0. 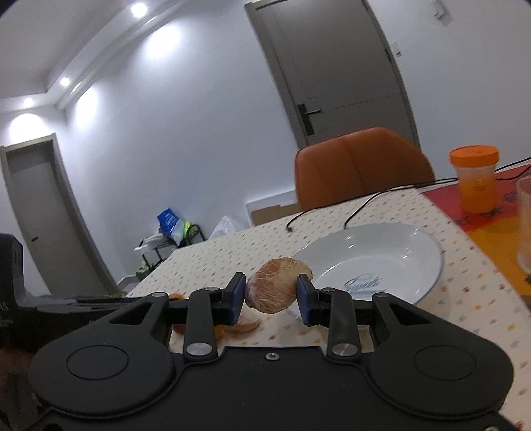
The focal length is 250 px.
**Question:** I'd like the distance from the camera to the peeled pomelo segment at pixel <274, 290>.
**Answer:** 0.122 m

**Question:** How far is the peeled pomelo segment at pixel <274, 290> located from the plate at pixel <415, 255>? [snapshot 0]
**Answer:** 0.239 m

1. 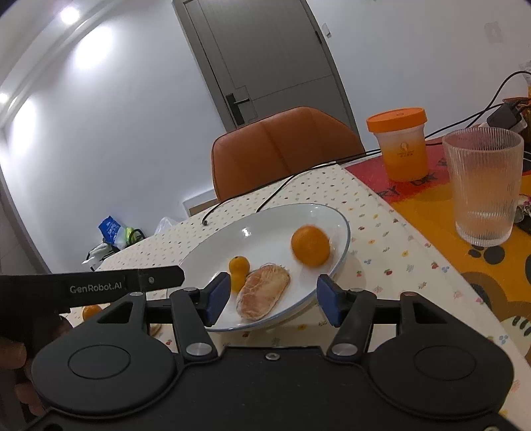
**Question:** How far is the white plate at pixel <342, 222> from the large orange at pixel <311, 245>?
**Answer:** 0.041 m

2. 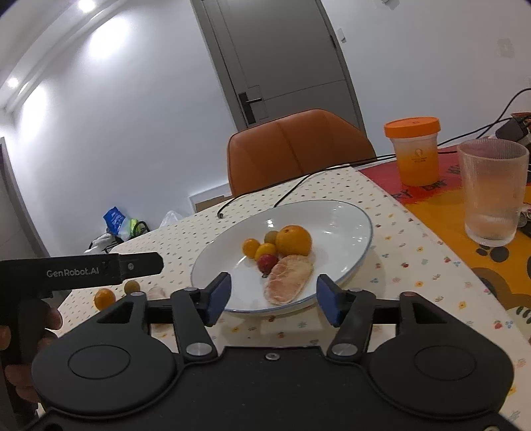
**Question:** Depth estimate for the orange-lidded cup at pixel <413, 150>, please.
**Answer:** 0.340 m

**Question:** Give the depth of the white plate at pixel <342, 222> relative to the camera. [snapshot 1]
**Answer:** 0.243 m

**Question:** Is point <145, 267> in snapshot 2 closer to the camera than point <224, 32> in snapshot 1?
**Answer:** yes

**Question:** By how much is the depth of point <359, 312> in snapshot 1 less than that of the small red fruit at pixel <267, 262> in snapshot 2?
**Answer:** 0.191 m

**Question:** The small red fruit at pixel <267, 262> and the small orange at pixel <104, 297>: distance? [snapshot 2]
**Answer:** 0.265 m

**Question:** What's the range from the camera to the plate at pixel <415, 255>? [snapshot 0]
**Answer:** 0.277 m

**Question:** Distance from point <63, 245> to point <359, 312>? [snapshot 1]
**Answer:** 2.884 m

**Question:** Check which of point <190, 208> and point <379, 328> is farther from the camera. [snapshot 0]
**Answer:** point <190, 208>

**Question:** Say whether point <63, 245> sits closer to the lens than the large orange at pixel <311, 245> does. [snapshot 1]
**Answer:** no

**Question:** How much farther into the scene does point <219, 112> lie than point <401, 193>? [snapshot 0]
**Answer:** 1.194 m

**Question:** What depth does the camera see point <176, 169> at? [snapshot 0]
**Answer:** 1.950 m

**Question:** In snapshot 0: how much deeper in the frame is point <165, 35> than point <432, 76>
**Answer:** 0.583 m

